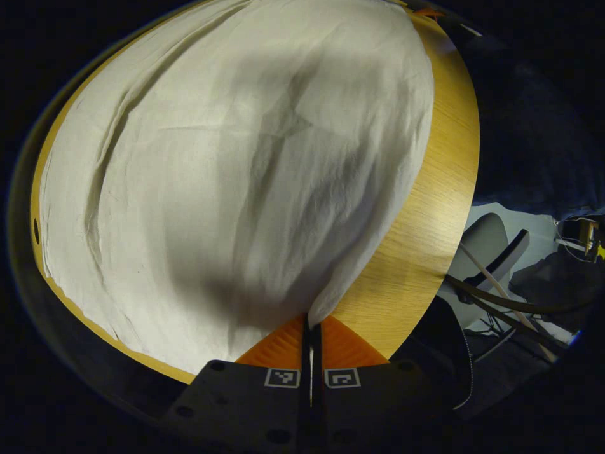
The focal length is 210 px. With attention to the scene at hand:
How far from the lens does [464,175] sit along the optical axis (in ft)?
0.40

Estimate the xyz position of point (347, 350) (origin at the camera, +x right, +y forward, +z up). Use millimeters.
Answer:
(21, 81, -68)

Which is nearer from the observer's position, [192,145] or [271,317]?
[192,145]

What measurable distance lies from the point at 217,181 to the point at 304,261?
0.08 meters

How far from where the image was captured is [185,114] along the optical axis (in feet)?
0.32

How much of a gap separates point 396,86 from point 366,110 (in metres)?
0.04

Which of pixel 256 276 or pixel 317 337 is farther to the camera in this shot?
pixel 256 276

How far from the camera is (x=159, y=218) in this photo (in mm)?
118

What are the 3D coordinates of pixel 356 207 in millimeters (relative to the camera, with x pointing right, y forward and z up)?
(34, 122, 14)

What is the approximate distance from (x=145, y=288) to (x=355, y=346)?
17.3 cm

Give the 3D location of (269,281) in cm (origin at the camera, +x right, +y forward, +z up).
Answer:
(-2.3, 13.2, -4.2)

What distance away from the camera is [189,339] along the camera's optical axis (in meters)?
0.15

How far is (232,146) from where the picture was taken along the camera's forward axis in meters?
0.11

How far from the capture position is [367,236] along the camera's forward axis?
125 mm

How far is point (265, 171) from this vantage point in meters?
0.12

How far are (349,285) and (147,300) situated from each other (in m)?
0.18

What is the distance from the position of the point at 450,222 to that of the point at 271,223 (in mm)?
141

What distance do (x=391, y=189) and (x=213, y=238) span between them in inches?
4.70

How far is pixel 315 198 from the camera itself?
11.9cm

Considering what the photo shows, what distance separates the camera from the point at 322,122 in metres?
0.11
